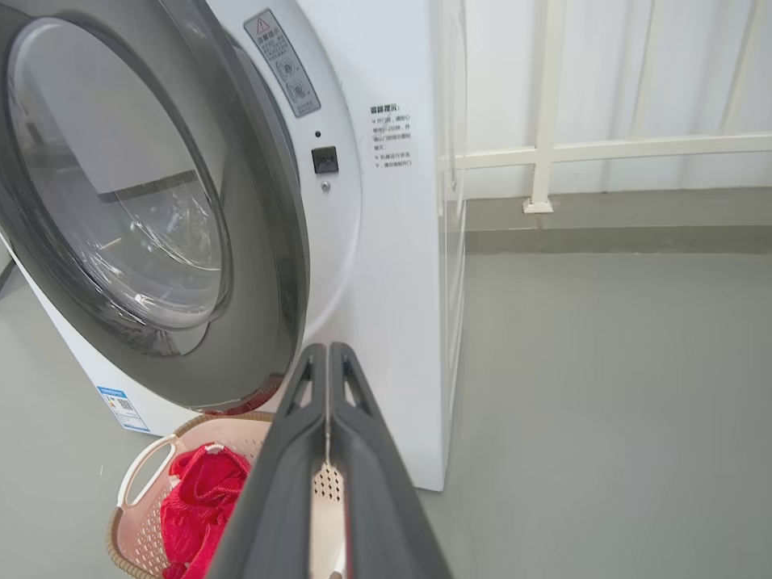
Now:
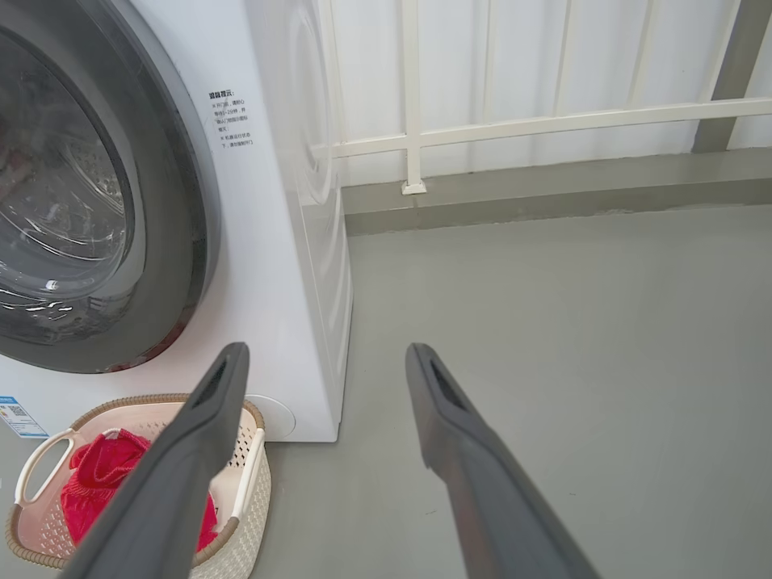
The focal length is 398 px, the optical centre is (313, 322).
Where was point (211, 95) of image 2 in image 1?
[373, 110]
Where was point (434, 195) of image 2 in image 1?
[561, 215]
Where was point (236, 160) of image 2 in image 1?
[388, 181]
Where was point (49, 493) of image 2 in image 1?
[148, 498]
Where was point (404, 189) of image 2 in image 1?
[526, 207]
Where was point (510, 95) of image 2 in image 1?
[666, 108]
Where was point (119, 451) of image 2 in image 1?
[219, 467]
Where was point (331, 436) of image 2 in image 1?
[438, 484]
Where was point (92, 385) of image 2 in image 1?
hidden
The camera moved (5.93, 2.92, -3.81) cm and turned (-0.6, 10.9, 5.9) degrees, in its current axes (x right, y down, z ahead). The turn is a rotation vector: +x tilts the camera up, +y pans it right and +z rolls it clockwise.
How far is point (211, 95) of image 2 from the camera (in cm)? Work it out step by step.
In image 1: (373, 110)
Lens distortion: small
Corrected for the turn = (373, 110) rotated by (0.6, -10.9, -5.9) degrees = (275, 105)
Shift in x = 275 - 211 = 64 px
Pixels from centre = 275 - 313 = -38 px
Depth = (focal length · move right - pixels from centre · move ahead) / shift = (398 · 5.93 - (-38) · (-3.81)) / 64 = (2360.14 - 144.78) / 64 = 2215.36 / 64 = 34.6 cm
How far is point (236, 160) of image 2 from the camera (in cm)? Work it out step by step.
In image 1: (388, 181)
Lens distortion: small
Corrected for the turn = (388, 181) rotated by (0.6, -10.9, -5.9) degrees = (297, 175)
Shift in x = 297 - 236 = 61 px
Pixels from centre = 297 - 313 = -16 px
Depth = (focal length · move right - pixels from centre · move ahead) / shift = (398 · 5.93 - (-16) · (-3.81)) / 61 = (2360.14 - 60.96) / 61 = 2299.18 / 61 = 37.7 cm
